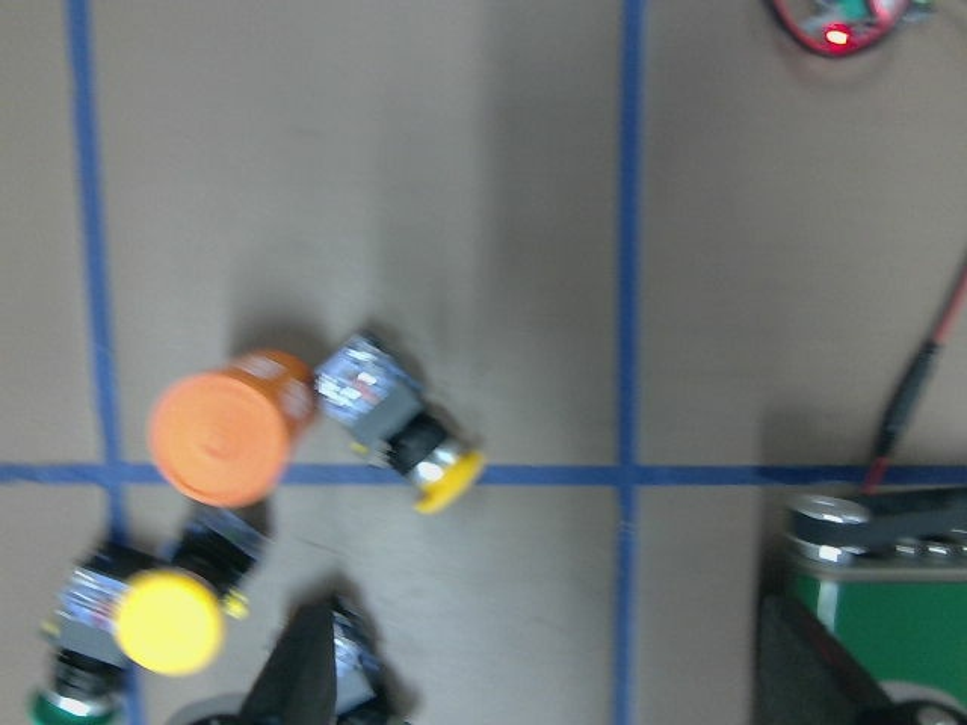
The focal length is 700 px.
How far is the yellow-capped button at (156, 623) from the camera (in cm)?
24.9
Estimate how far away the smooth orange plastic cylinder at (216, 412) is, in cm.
24.3
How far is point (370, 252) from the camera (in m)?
0.32
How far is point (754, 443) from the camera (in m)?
0.34
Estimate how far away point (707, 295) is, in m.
0.33
